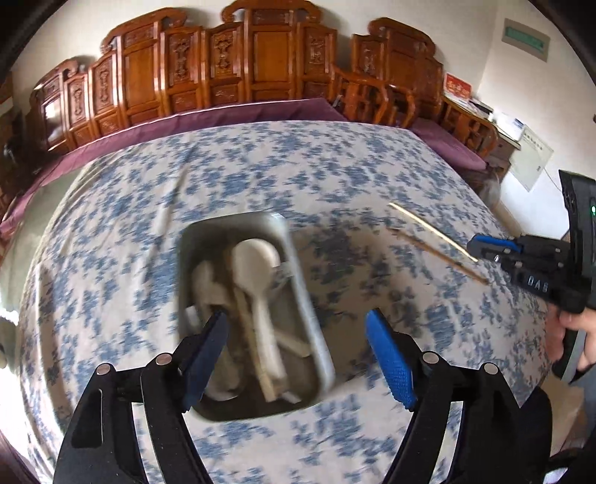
Which of the spot at 186,239 or the spot at 441,267 is the shorter distance from the camera? the spot at 186,239
Which of the spot at 127,164 or the spot at 343,238 is the shorter distance from the camera? the spot at 343,238
What is the direct line distance between the spot at 186,239 and the spot at 123,301 (m)? A rough figure will do. around 0.13 m
Estimate how far from the lens the spot at 218,246 is. Answer in m. A rough figure will do. around 0.28 m
what is distance of the spot at 339,290 to the camera
Answer in m. A rough figure will do. around 0.27 m
What's the camera depth reading for the spot at 123,301 (m)? A rough figure will do. around 0.23 m
